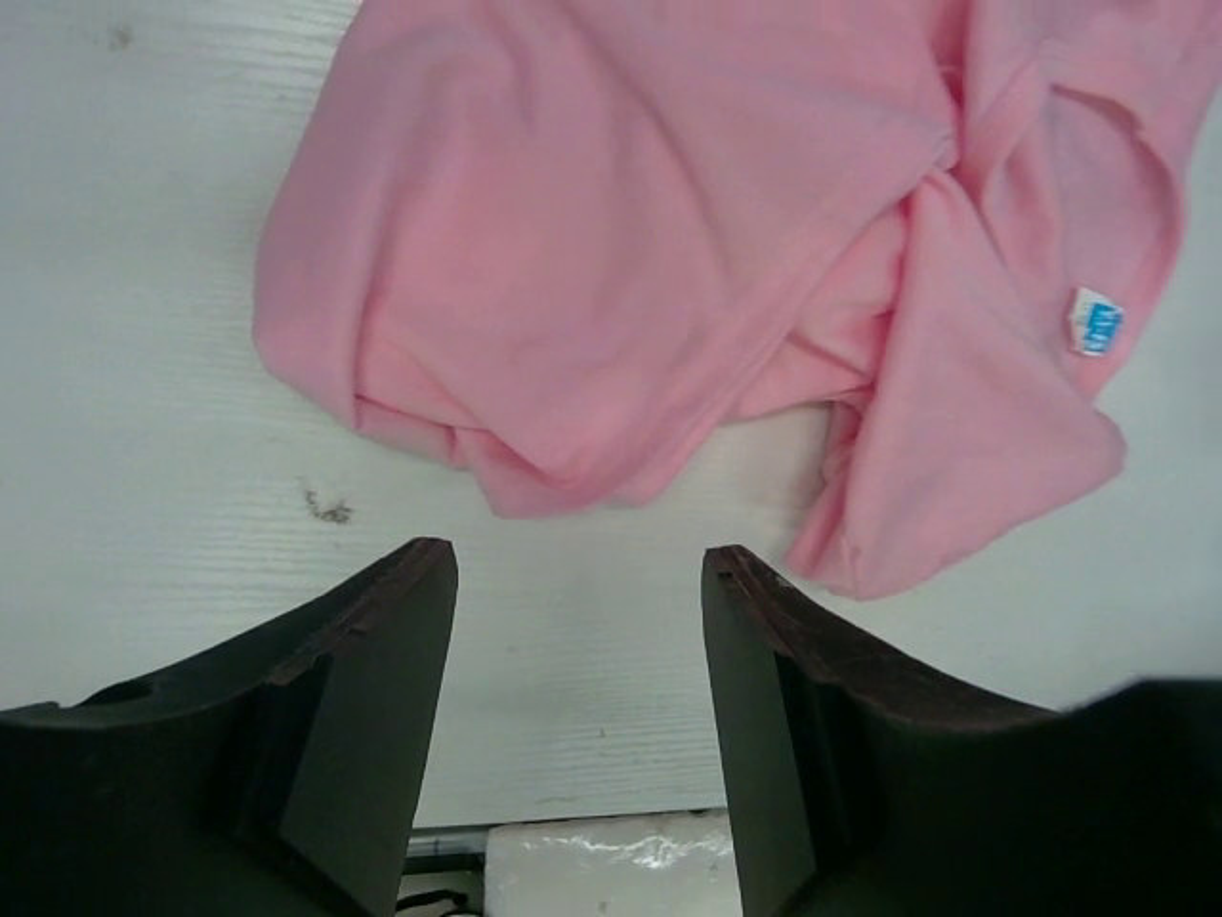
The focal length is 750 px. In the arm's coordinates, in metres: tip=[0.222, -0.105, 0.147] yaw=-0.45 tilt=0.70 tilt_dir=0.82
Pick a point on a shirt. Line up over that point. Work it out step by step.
Shirt: at (573, 411)
Where the gripper would land: (512, 455)
Gap right in the picture ≈ 0.020 m
Gap up in the picture ≈ 0.013 m
Picture right, in the arm's axes = (cos(yaw), sin(yaw)) = (cos(-0.45), sin(-0.45)) = (0.900, -0.435)
Picture up, in the arm's axes = (-sin(yaw), cos(yaw)) = (0.435, 0.900)
Move = gap right * picture right + gap up * picture up = 0.020 * (0.900, -0.435) + 0.013 * (0.435, 0.900) = (0.024, 0.003) m
New position = tip + move = (0.222, -0.105) + (0.024, 0.003) = (0.246, -0.102) m
Length of the move = sqrt(0.024^2 + 0.003^2) = 0.024 m
Lined up to begin with (within 0.02 m)? 0.024 >= 0.02, so no
